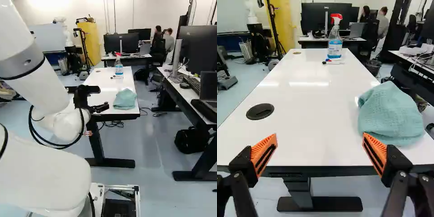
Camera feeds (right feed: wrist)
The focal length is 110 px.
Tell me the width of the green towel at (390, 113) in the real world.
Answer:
~16.5 centimeters.
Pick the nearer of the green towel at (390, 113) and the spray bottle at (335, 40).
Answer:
The green towel.
